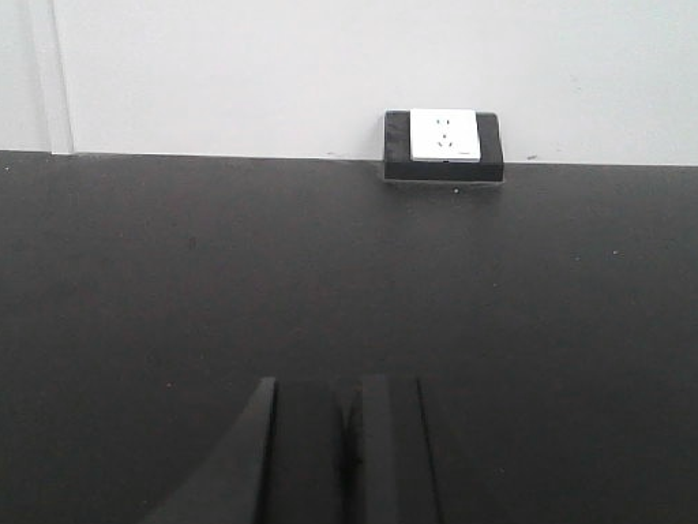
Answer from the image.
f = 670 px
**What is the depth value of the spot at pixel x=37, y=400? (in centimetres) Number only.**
40.6

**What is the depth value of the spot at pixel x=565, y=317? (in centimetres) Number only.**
51.8

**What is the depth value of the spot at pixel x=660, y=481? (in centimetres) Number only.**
35.9

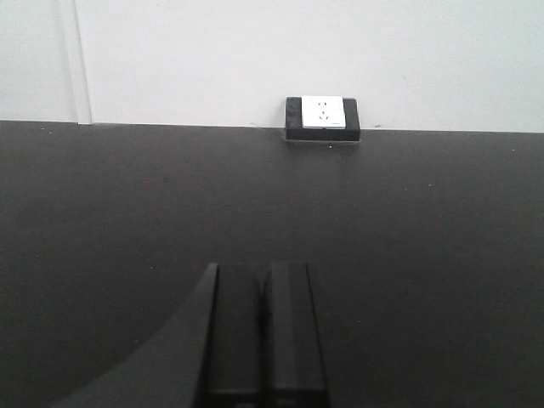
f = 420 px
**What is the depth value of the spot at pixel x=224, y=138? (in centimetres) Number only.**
81.8

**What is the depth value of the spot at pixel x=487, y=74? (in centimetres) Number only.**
84.2

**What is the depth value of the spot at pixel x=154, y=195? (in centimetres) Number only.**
57.8

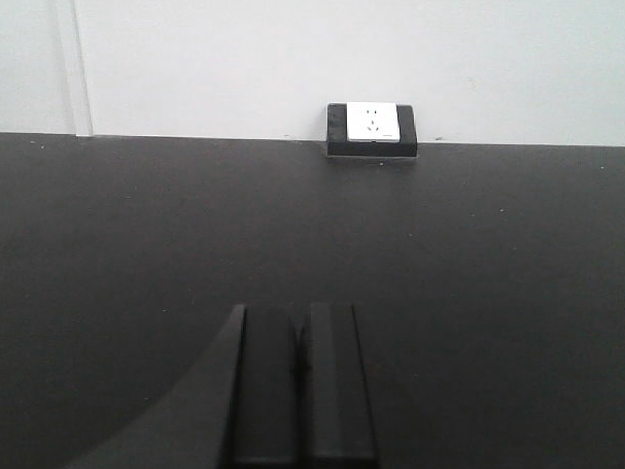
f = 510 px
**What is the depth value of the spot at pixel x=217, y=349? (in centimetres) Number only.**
9.9

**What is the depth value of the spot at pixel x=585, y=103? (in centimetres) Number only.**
86.3

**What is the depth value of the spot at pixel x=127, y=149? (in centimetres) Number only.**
80.8

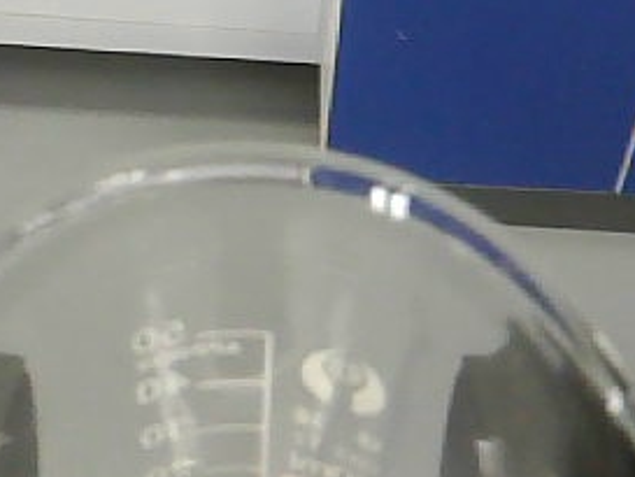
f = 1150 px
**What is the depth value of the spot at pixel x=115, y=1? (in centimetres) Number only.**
175.8

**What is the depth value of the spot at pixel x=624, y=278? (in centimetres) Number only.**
156.1

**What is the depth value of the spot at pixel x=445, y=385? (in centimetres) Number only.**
11.0

